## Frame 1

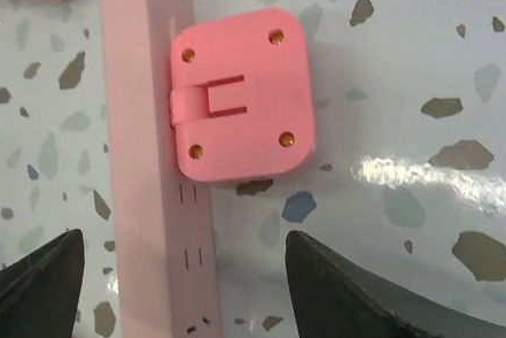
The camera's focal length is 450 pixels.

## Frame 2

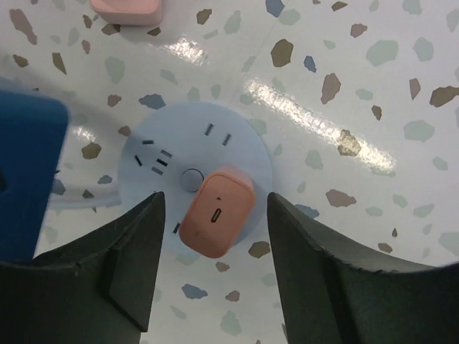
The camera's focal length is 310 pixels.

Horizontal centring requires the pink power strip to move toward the right.
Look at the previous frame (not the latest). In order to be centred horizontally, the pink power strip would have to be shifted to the right.
